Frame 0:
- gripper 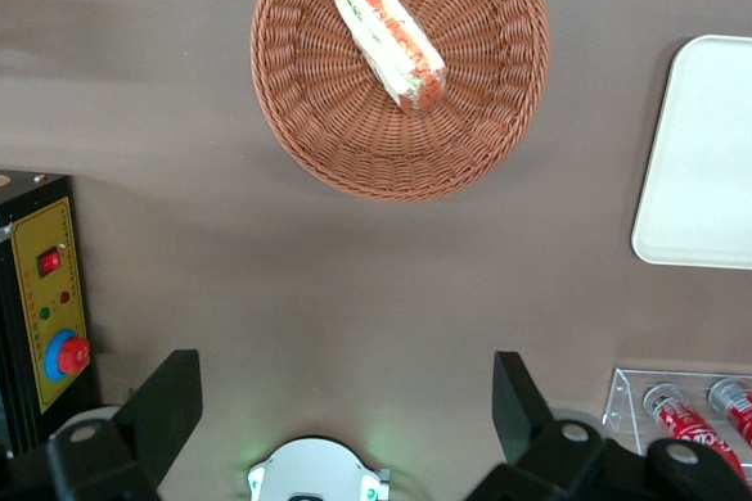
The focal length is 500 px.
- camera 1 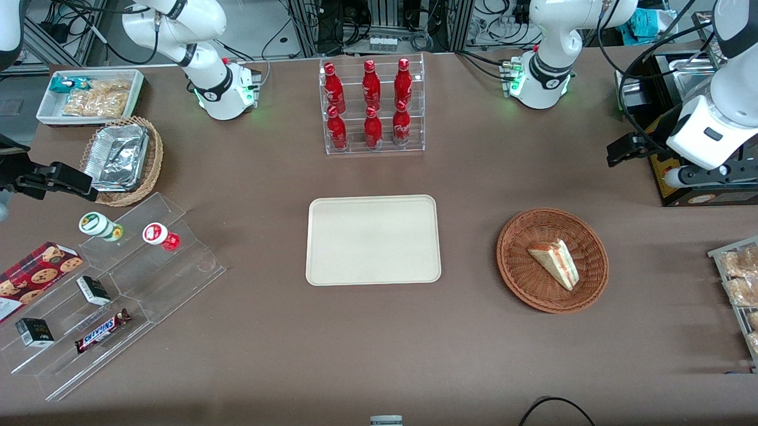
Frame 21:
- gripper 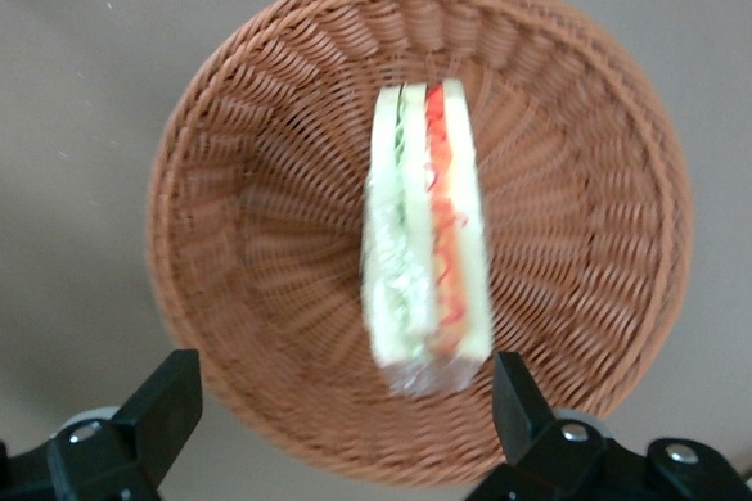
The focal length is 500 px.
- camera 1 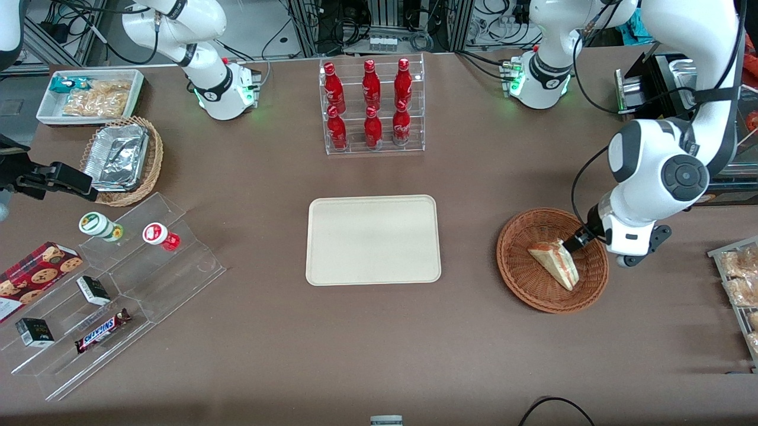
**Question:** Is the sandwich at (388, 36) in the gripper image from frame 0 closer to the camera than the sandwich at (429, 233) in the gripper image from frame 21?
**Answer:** No.

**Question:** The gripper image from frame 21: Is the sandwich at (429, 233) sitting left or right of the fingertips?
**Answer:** right

